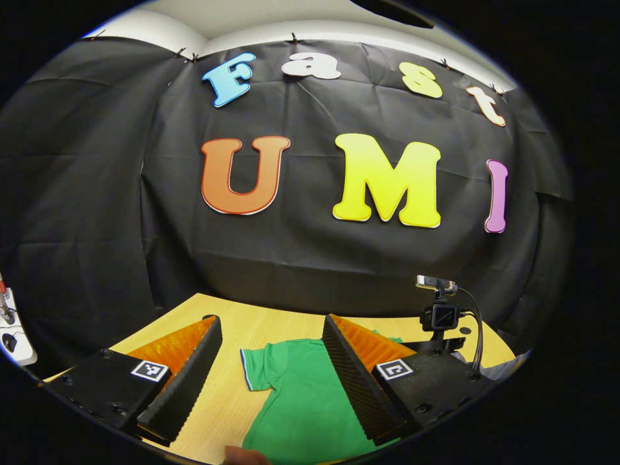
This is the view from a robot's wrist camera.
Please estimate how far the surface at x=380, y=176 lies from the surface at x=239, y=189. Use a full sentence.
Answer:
The surface at x=380, y=176 and the surface at x=239, y=189 are 43.7 centimetres apart.
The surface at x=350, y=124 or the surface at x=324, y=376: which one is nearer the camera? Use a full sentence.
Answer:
Between the surface at x=350, y=124 and the surface at x=324, y=376, the one more in the foreground is the surface at x=324, y=376.
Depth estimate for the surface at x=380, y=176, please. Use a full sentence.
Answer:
The surface at x=380, y=176 is at a depth of 56.7 centimetres.
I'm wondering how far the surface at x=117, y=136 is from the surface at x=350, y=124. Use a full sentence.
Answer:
The real-world distance between the surface at x=350, y=124 and the surface at x=117, y=136 is approximately 83.7 centimetres.
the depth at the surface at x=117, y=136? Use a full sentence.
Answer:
The distance between the camera and the surface at x=117, y=136 comes out to 41.4 centimetres.
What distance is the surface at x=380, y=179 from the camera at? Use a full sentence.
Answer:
The depth at the surface at x=380, y=179 is 56.7 centimetres.
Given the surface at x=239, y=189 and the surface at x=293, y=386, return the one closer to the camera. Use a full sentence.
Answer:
Of the surface at x=239, y=189 and the surface at x=293, y=386, nearest the camera position is the surface at x=293, y=386.
